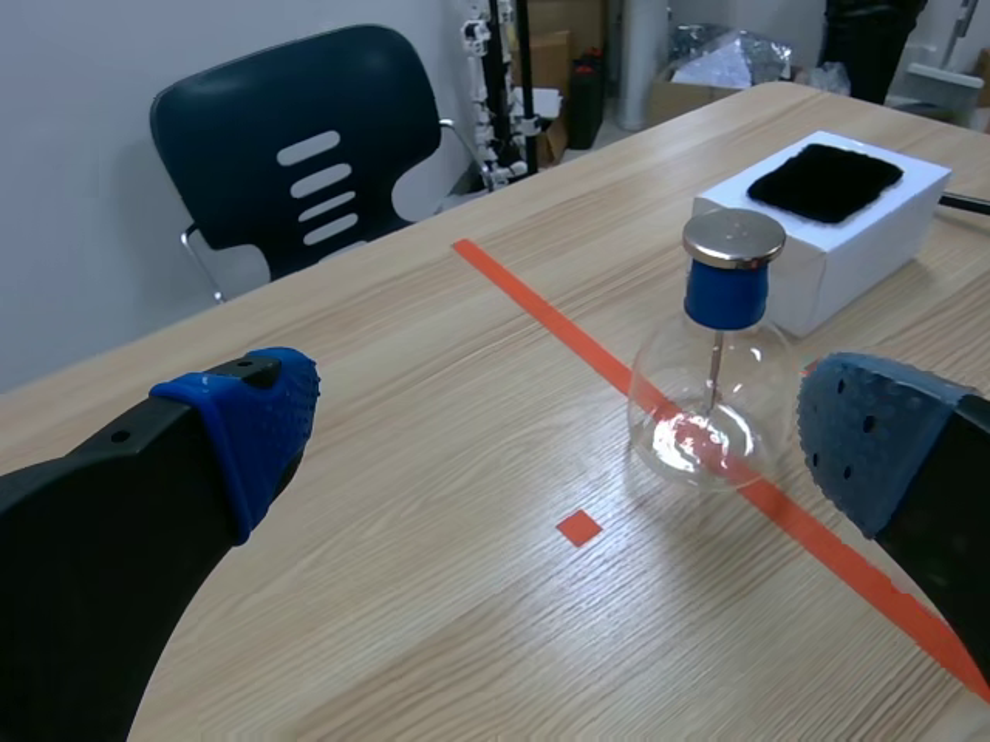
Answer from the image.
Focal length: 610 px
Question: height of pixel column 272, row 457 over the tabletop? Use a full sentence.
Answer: Pixel column 272, row 457 is 23.8 centimetres above the tabletop.

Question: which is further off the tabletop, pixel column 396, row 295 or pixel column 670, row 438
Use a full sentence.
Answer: Of pixel column 396, row 295 and pixel column 670, row 438, pixel column 670, row 438 is higher.

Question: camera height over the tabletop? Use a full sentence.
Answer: The camera is 31.4 centimetres above the tabletop.

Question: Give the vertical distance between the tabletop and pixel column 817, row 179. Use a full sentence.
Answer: Pixel column 817, row 179 is 8.5 centimetres above the tabletop.

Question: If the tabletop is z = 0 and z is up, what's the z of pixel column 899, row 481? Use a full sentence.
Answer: Pixel column 899, row 481 is 23.7 centimetres above the tabletop.

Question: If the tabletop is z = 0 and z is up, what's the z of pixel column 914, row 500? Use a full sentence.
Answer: Pixel column 914, row 500 is 23.7 centimetres above the tabletop.

